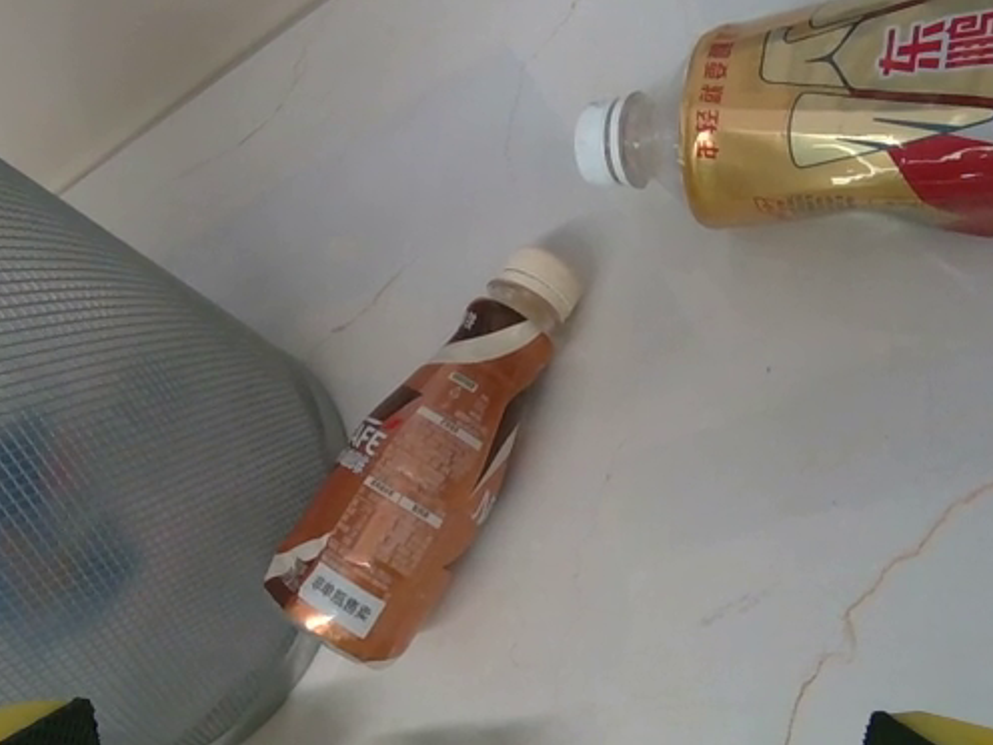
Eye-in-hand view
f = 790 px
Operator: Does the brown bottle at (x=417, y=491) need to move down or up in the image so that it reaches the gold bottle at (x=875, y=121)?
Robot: up
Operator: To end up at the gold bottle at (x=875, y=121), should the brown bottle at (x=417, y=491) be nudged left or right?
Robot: right
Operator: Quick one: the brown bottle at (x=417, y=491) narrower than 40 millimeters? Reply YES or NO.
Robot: NO
